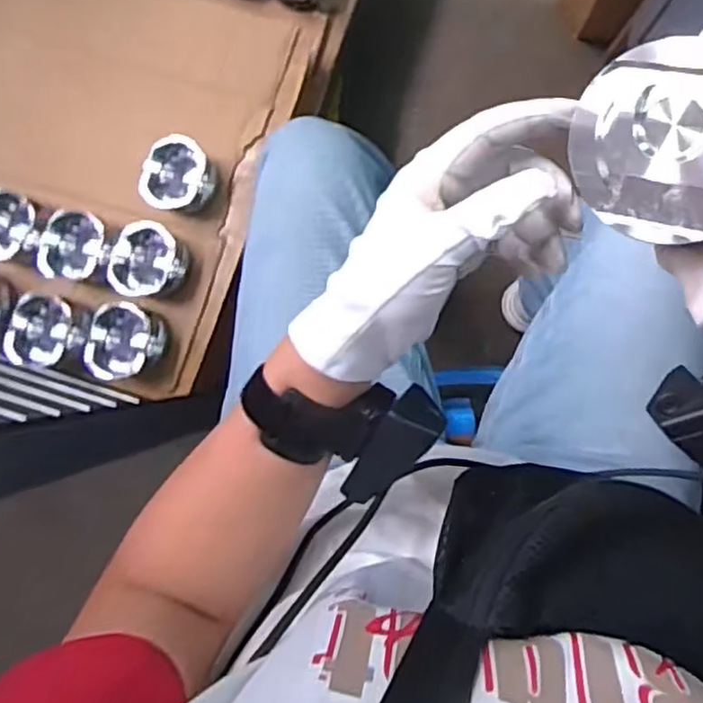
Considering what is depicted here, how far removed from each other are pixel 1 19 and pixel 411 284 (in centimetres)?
99.2

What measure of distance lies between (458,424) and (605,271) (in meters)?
0.196

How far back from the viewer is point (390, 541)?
434 millimetres

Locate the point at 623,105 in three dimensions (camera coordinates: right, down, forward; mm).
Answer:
(115, -104, 259)

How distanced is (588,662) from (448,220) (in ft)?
0.637

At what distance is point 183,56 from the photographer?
0.909 metres

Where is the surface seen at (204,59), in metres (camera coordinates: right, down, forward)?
(-0.200, -0.402, 0.901)

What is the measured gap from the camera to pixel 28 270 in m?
0.847

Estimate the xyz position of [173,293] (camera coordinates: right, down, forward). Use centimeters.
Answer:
(-21.3, -7.6, 85.1)

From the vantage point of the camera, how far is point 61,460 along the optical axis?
0.545 metres

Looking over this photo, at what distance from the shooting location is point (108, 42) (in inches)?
38.08

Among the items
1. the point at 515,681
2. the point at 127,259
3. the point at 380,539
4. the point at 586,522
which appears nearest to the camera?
the point at 515,681

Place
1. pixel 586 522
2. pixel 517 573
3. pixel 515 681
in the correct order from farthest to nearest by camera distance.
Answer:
1. pixel 586 522
2. pixel 517 573
3. pixel 515 681

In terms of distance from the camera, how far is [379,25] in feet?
3.614

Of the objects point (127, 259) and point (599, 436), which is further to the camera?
point (127, 259)

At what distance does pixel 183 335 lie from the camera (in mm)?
860

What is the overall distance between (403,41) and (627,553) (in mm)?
998

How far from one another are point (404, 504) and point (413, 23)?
945mm

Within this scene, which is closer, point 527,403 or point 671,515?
point 671,515

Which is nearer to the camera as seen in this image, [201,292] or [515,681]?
[515,681]

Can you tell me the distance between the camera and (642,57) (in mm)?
251

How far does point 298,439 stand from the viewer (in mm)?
351

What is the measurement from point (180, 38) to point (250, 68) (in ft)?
0.410
